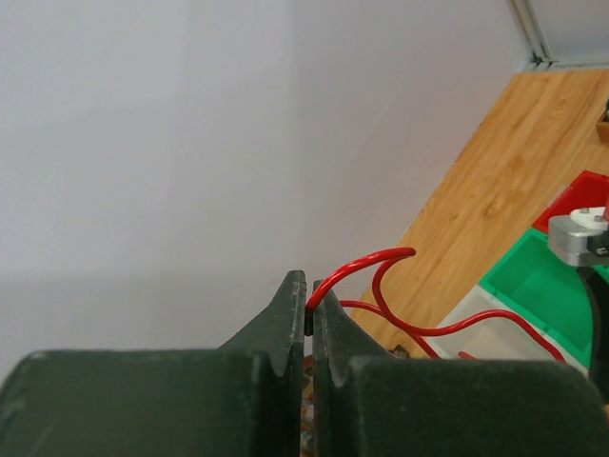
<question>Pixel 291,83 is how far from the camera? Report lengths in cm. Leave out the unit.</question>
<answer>67.8</answer>
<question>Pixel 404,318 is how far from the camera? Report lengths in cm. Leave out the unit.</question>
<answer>78.1</answer>
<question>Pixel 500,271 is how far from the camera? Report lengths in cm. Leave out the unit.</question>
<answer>62.8</answer>
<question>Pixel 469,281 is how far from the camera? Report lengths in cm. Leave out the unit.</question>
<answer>73.5</answer>
